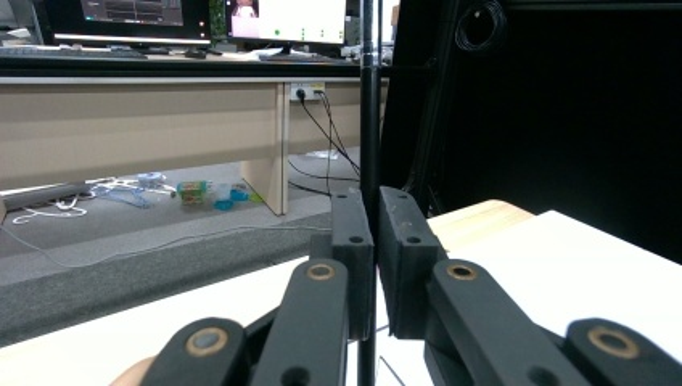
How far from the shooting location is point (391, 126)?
1.420m

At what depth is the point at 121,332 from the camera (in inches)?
12.62

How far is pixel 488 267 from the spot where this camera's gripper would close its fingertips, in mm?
350

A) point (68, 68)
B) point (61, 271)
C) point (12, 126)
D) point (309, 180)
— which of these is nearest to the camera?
point (68, 68)

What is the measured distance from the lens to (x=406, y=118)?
1416 mm

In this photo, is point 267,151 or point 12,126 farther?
point 267,151

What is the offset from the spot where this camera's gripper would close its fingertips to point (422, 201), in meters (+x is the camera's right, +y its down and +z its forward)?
(0.340, 0.029, 1.394)

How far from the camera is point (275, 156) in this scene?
5.489 feet

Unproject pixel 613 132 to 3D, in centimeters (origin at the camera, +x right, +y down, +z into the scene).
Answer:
(75.2, -16.7, 95.6)

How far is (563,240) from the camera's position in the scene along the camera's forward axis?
482mm

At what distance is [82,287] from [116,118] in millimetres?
637

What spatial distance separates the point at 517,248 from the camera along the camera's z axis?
17.93 inches

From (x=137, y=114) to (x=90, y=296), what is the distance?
0.684 m

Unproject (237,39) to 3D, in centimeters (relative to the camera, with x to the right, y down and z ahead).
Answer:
(-48.9, -72.5, 163.6)

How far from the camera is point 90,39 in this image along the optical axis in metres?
1.456

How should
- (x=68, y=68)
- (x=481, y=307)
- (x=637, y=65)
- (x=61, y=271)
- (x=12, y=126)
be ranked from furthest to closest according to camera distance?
(x=61, y=271) > (x=12, y=126) > (x=637, y=65) > (x=68, y=68) > (x=481, y=307)

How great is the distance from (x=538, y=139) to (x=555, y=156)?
0.261ft

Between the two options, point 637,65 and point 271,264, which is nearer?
point 637,65

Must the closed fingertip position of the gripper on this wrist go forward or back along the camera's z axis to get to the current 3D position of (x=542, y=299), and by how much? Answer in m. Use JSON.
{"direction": "forward", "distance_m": 0.256}

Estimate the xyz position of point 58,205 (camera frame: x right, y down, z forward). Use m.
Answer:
(-1.450, 0.060, 1.776)

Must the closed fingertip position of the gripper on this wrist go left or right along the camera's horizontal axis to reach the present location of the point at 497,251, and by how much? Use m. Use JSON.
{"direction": "right", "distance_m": 0.192}

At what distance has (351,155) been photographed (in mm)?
1872

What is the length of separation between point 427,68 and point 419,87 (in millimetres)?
80

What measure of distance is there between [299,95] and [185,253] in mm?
846

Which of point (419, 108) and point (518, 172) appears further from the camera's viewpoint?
point (419, 108)

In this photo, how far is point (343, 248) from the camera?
8.1 cm

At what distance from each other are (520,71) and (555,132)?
0.230 meters
